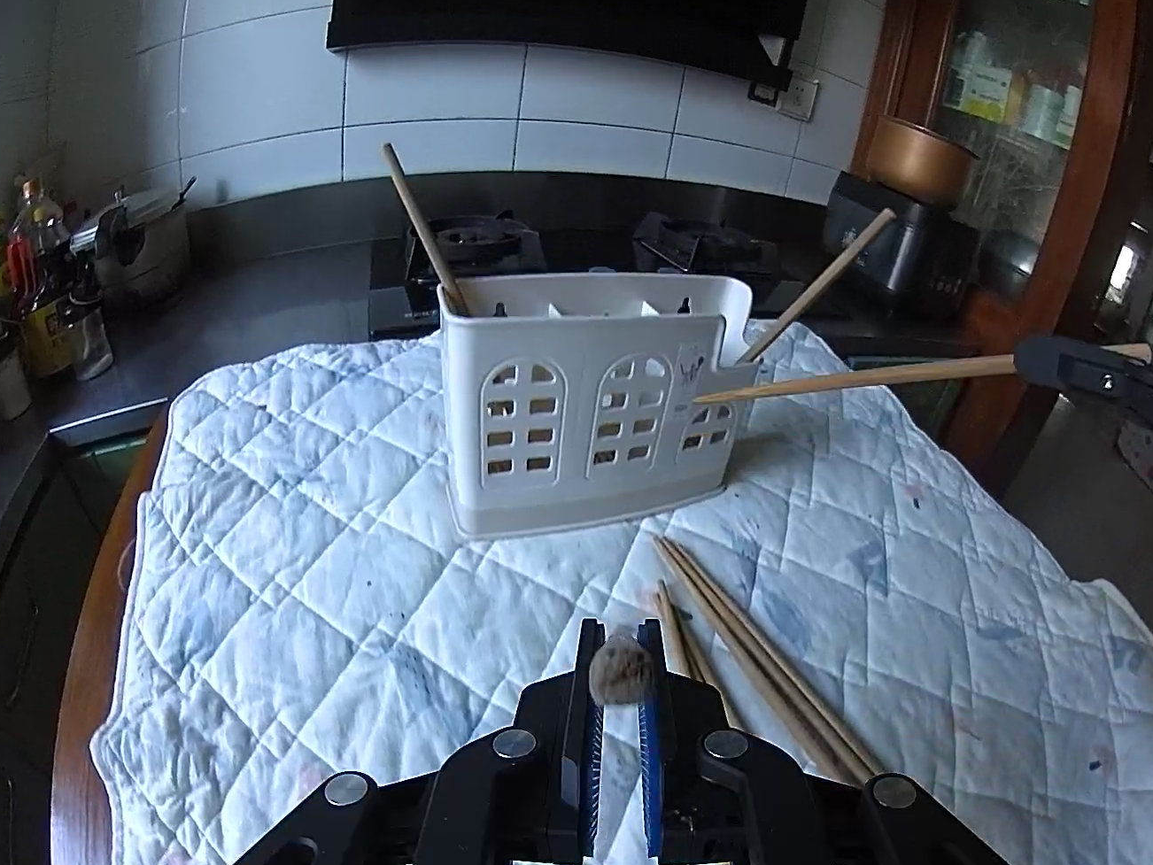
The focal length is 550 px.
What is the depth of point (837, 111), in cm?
100.9
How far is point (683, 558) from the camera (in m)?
0.334
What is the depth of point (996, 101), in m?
0.747
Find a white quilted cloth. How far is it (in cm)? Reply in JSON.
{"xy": [314, 622], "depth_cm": 26.1}
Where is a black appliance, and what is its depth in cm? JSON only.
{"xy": [919, 263], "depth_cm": 82.5}
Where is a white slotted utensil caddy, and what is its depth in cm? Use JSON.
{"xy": [570, 387], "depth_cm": 27.6}
